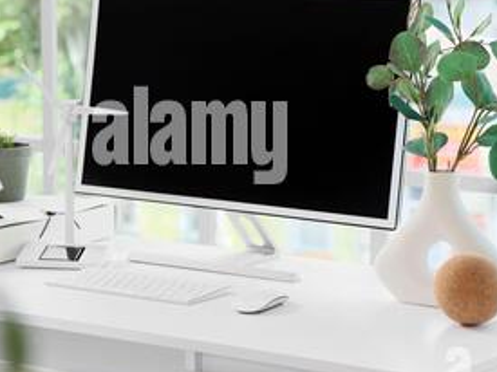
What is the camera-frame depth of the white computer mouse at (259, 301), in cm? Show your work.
Edge pixels: (235, 306), (289, 298)
Actual size across the line of sight ~ 8.8 cm
Apparent size = sqrt((289 - 235)**2 + (306 - 298)**2) = 55 px
Focal length ~ 1380 px
Depth = focal length * actual size / apparent size = 1380 * 8.8 / 55 = 220.8 cm
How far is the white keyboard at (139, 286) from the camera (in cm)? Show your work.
Edge pixels: (63, 274), (228, 293)
Actual size across the line of sight ~ 28.2 cm
Apparent size = sqrt((228 - 63)**2 + (293 - 274)**2) = 166 px
Depth = focal length * actual size / apparent size = 1380 * 28.2 / 166 = 234.4 cm
